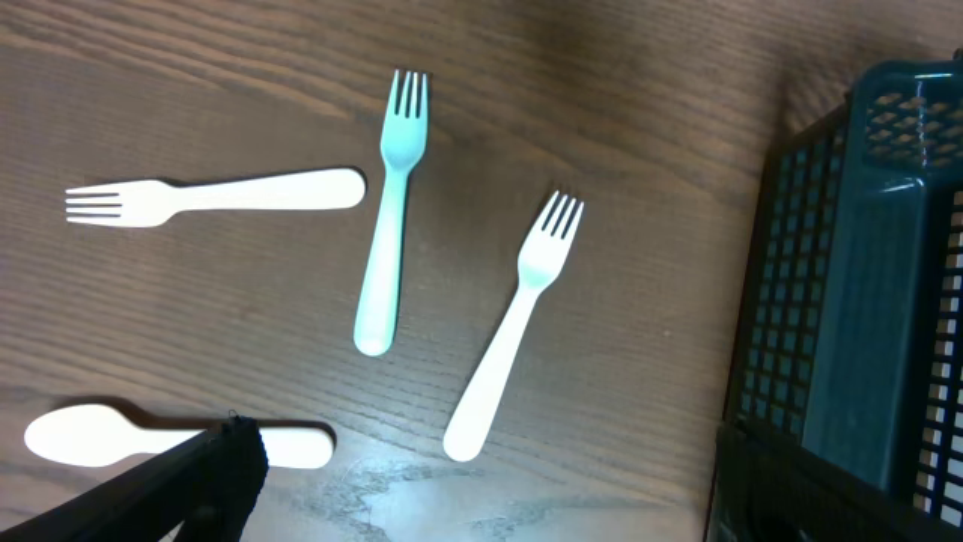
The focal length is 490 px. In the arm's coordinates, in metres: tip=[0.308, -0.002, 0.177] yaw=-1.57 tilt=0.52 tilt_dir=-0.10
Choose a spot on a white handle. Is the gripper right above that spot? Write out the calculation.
White handle: at (473, 416)
Where the gripper would land: (464, 349)
Offset right in the picture ~ 0.005 m
Offset up in the picture ~ -0.037 m
Picture right, in the arm's axes = (cos(yaw), sin(yaw)) = (cos(-1.57), sin(-1.57)) = (0.001, -1.000)
Picture up, in the arm's axes = (-sin(yaw), cos(yaw)) = (1.000, 0.001)
Move = offset right * picture right + offset up * picture up = 0.005 * (0.001, -1.000) + (-0.037) * (1.000, 0.001) = (-0.037, -0.005) m
New position = tip + move = (0.308, -0.002) + (-0.037, -0.005) = (0.271, -0.007) m
Length of the move = sqrt((-0.037)**2 + (-0.005)**2) = 0.037 m
Lined up (within 0.02 m)? 0.037 >= 0.02, so no
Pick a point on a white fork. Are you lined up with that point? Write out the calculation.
White fork: at (136, 204)
Where the gripper would land: (464, 349)
Offset right in the picture ~ -0.187 m
Offset up in the picture ~ 0.082 m
Picture right, in the arm's axes = (cos(yaw), sin(yaw)) = (cos(-1.57), sin(-1.57)) = (0.001, -1.000)
Picture up, in the arm's axes = (-sin(yaw), cos(yaw)) = (1.000, 0.001)
Move = offset right * picture right + offset up * picture up = -0.187 * (0.001, -1.000) + 0.082 * (1.000, 0.001) = (0.082, 0.187) m
New position = tip + move = (0.308, -0.002) + (0.082, 0.187) = (0.390, 0.185) m
Length of the move = sqrt(0.082**2 + 0.187**2) = 0.204 m
Lined up (within 0.02 m)? 0.204 >= 0.02, so no
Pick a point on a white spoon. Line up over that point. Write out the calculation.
White spoon: at (82, 435)
Where the gripper would land: (464, 349)
Offset right in the picture ~ -0.210 m
Offset up in the picture ~ -0.047 m
Picture right, in the arm's axes = (cos(yaw), sin(yaw)) = (cos(-1.57), sin(-1.57)) = (0.001, -1.000)
Picture up, in the arm's axes = (-sin(yaw), cos(yaw)) = (1.000, 0.001)
Move = offset right * picture right + offset up * picture up = -0.210 * (0.001, -1.000) + (-0.047) * (1.000, 0.001) = (-0.047, 0.210) m
New position = tip + move = (0.308, -0.002) + (-0.047, 0.210) = (0.261, 0.208) m
Length of the move = sqrt((-0.047)**2 + 0.210**2) = 0.215 m
Lined up to begin with (within 0.02 m)? 0.215 >= 0.02, so no
